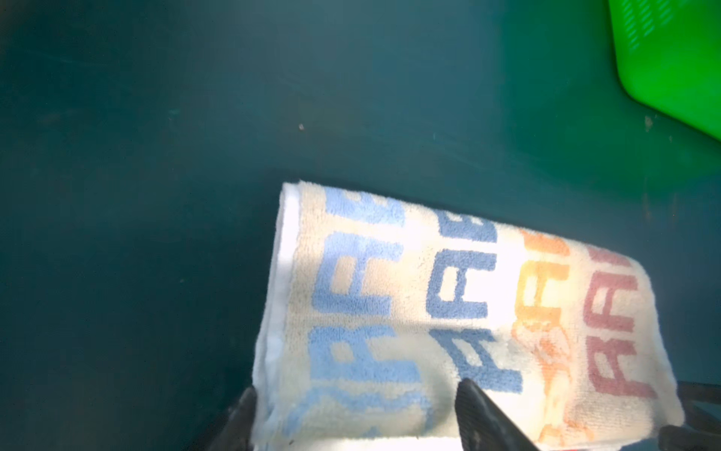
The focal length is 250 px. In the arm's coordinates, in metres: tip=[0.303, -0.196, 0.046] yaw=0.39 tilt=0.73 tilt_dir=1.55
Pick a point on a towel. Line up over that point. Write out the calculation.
Towel: pixel (449, 305)
Going straight down, the gripper lands at: (353, 392)
Offset right in the image ≈ 0.056 m
Offset up in the image ≈ 0.029 m
Image right, in the arm's axes = (cos(yaw), sin(yaw)) = (cos(0.39), sin(0.39)) = (0.925, 0.380)
Image up, in the arm's axes = (-sin(yaw), cos(yaw)) = (-0.380, 0.925)
Move = offset right × image right + offset up × image up = 0.056 × (0.925, 0.380) + 0.029 × (-0.380, 0.925) = (0.041, 0.048) m
Target = tip + move = (0.303, -0.196) + (0.041, 0.048) = (0.344, -0.148) m
Length of the move = √(0.041² + 0.048²) = 0.063 m
Lined up already (within 0.02 m)? 0.063 ≥ 0.02, so no
